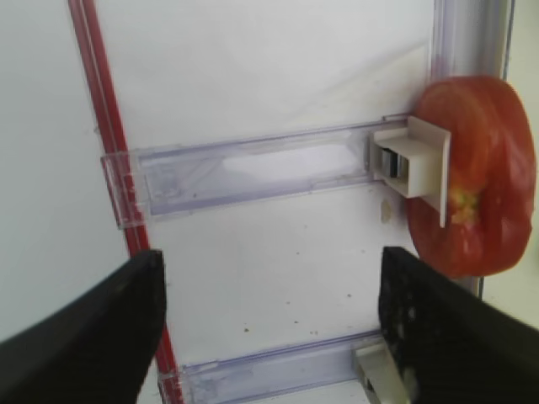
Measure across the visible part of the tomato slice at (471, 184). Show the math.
True size ~ 8.8 cm
Opposite edges: (465, 275), (480, 76)
Size in pixels = sqrt((480 - 465)**2 + (275 - 76)**2) = 200 px
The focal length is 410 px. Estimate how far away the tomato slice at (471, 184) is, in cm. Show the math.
Depth = focal length * true size / size in pixels = 410 * 8.8 / 200 = 18.0 cm
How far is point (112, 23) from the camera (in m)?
0.183
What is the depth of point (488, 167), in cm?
16.4
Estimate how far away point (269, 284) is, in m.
0.242
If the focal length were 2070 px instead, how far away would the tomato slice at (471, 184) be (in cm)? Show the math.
Depth = focal length * true size / size in pixels = 2070 * 8.8 / 200 = 91.1 cm
